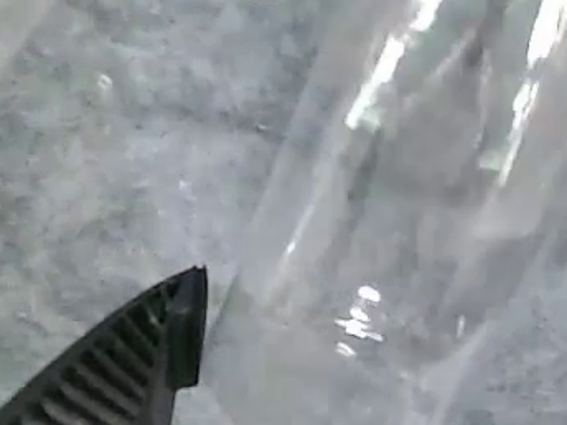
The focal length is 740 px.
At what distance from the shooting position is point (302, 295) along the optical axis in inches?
5.55

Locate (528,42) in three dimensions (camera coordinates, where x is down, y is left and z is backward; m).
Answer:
(-0.029, -0.041, -0.124)

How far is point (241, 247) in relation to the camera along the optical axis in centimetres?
14.8

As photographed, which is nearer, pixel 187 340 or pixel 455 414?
pixel 187 340

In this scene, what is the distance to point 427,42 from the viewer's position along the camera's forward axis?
127mm

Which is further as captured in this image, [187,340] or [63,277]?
[63,277]

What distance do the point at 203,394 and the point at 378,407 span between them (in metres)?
0.037

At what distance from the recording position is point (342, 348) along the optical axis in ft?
0.475

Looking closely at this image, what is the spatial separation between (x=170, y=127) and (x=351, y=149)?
0.116 ft

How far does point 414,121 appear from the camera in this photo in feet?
0.423

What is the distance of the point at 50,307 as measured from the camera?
0.158 metres

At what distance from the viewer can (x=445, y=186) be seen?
0.428 ft

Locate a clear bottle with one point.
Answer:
[472,76]

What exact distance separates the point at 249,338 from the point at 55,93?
6.0 cm

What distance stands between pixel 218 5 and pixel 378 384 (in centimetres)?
8.0

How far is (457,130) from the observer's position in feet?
0.415

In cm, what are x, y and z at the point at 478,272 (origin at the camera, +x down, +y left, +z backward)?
(1.1, -3.7, -14.1)
